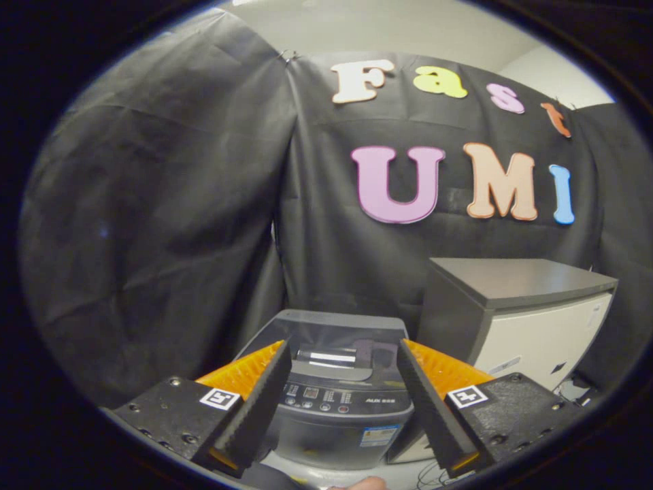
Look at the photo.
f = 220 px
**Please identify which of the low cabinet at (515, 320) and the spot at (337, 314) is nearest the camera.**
low cabinet at (515, 320)

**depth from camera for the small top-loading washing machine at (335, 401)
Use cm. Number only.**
26.5

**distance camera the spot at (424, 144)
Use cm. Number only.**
62.0

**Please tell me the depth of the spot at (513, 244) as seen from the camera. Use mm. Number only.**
585

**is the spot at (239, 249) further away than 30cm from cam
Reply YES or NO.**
YES

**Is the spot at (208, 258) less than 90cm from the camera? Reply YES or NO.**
YES

